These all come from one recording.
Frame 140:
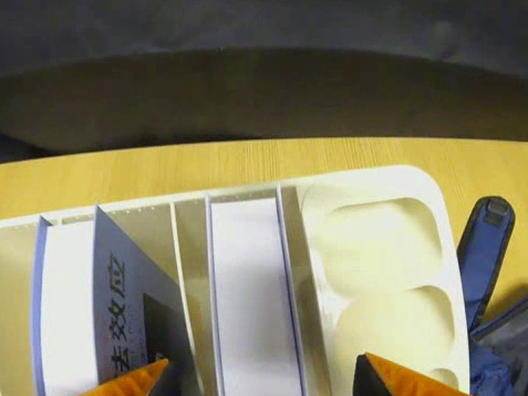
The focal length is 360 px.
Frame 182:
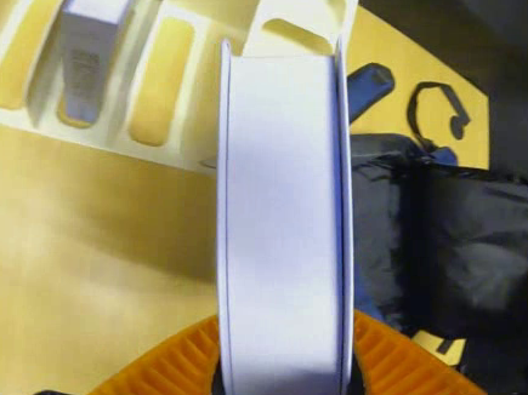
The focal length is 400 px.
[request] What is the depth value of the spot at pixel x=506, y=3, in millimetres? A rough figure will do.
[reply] Roughly 422 mm.
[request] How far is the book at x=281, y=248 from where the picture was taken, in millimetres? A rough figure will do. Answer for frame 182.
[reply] Somewhere near 103 mm.
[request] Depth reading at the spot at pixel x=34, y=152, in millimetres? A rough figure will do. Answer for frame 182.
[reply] The spot at pixel x=34, y=152 sits about 317 mm away.
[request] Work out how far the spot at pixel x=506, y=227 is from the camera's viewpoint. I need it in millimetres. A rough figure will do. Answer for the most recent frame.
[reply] About 425 mm from the camera.
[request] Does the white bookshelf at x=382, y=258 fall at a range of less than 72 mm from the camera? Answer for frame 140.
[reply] no
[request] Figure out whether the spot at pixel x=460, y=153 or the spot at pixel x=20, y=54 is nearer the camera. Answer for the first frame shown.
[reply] That's the spot at pixel x=20, y=54.
